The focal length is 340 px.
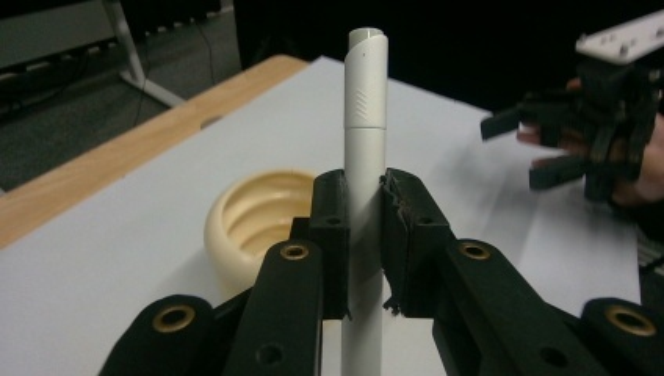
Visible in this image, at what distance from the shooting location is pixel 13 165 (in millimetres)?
1311

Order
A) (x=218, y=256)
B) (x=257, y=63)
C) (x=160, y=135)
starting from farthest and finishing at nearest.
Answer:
(x=257, y=63) > (x=160, y=135) > (x=218, y=256)

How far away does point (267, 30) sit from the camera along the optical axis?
149.4cm

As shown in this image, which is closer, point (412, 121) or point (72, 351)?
point (72, 351)

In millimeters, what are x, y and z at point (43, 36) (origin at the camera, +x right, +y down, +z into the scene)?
(-1187, -622, 1386)

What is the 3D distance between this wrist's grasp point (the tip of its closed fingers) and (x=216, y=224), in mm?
128

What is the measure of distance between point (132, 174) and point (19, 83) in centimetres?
198.2

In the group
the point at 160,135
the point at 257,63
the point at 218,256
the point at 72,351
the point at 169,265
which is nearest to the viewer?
the point at 218,256

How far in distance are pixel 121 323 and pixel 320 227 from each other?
0.264 metres

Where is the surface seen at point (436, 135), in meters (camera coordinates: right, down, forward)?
(0.144, -0.073, 0.471)

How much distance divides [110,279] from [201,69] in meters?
1.906

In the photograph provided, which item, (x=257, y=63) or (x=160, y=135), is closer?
(x=160, y=135)

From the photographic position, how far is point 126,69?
1887 mm

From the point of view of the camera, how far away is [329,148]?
435mm

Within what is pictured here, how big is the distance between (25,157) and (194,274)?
1.538 meters

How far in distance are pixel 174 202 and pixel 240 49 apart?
141.0 cm

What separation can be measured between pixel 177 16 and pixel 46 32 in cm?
101.5

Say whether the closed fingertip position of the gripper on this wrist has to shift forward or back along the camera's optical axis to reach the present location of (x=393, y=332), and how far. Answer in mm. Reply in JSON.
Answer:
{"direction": "forward", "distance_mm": 157}

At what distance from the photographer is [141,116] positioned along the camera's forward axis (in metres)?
1.588

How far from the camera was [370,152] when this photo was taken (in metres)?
0.092

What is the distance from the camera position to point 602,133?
0.279 meters

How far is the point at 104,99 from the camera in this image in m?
1.671

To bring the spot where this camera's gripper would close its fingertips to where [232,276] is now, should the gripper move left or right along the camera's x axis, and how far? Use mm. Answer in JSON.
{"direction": "left", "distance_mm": 68}

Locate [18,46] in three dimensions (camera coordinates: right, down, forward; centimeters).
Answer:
(-124.8, -56.5, 134.4)

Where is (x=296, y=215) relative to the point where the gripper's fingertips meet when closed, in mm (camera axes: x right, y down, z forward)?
(-38, 15, 163)

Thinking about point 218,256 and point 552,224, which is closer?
point 218,256

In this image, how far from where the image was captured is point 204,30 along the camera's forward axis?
2344 mm
